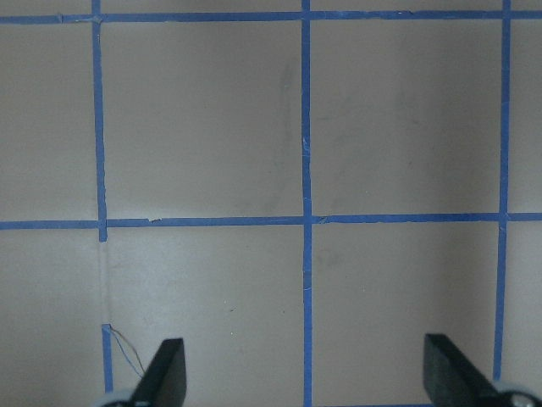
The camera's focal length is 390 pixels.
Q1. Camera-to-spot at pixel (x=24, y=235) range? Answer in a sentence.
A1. The camera sees the spot at pixel (x=24, y=235) at a depth of 47.1 cm.

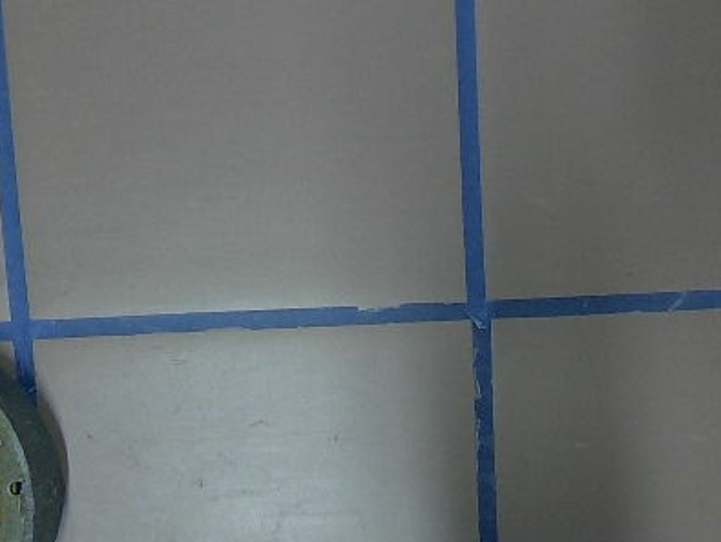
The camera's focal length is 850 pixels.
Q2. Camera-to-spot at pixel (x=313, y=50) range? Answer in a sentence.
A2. The camera sees the spot at pixel (x=313, y=50) at a depth of 44.3 cm.

